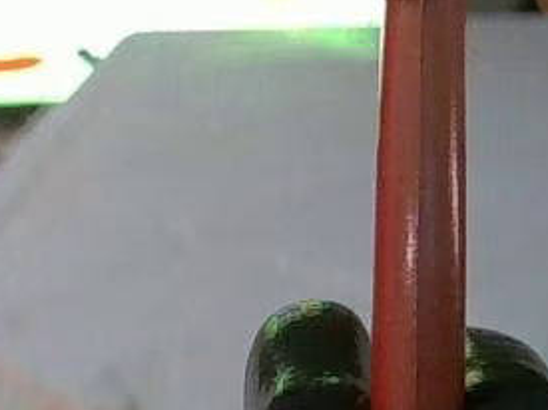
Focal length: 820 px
Work out how far point x=421, y=329 is from the camera's viewpoint. [inches] Return JSON.

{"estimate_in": 2.7}

Tell me the distance from the viewpoint to point x=389, y=184. [inches] Return JSON.

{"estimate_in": 3.0}

Find the distance between point x=339, y=359 and the camera. [inches] Return JSON.

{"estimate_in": 3.0}

Tell me how far into the scene point x=397, y=62 sits, measured from the camera. [inches] Return JSON.

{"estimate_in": 3.2}

distance camera point x=449, y=204
[inches] Return JSON.

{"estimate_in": 2.9}

